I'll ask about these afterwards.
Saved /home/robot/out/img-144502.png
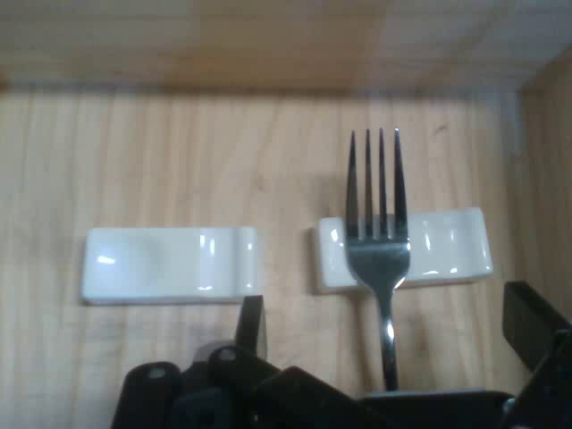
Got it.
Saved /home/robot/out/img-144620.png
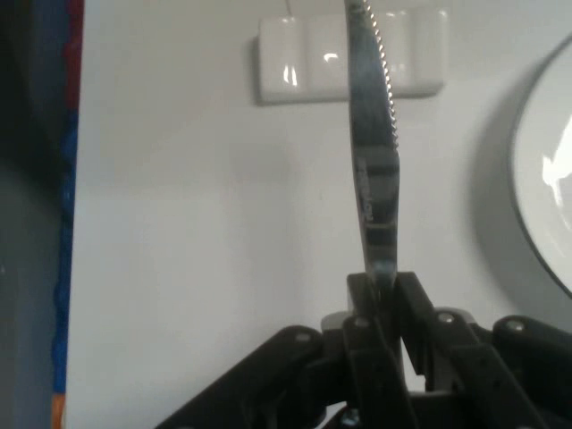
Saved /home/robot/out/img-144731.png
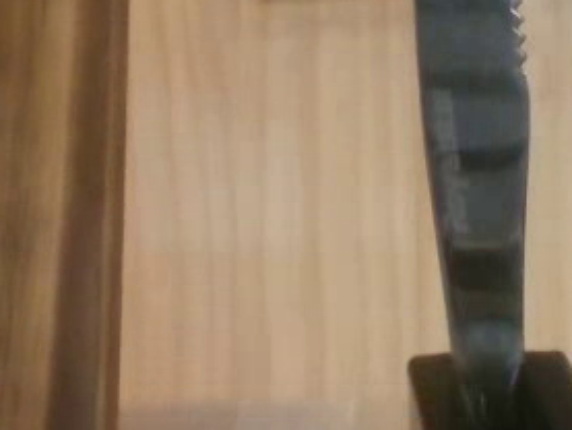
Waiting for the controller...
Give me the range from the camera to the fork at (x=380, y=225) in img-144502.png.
roughly 229 mm
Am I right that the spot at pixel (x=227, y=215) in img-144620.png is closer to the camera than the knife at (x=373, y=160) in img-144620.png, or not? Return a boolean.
false
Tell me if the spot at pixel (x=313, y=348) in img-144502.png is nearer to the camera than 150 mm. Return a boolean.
false
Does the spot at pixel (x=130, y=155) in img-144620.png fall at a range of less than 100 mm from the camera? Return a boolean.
false
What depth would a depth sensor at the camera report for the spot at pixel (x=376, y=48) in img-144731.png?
roughly 440 mm
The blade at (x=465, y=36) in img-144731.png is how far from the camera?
roughly 162 mm
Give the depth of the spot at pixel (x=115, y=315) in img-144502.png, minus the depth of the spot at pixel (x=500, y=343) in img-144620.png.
106 mm
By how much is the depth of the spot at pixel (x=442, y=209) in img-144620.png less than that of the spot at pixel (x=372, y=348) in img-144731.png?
119 mm
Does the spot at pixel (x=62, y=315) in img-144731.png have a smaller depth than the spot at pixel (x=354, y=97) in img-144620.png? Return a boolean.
false
